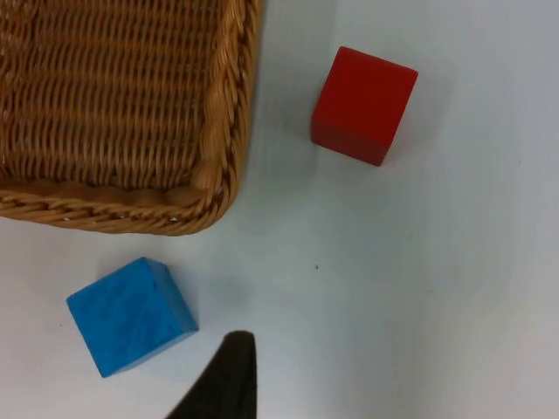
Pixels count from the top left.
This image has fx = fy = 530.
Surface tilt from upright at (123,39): 87 deg
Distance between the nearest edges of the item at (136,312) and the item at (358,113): 0.12 meters
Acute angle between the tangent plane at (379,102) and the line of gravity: 89 deg
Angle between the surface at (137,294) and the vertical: 89 deg
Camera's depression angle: 78 deg
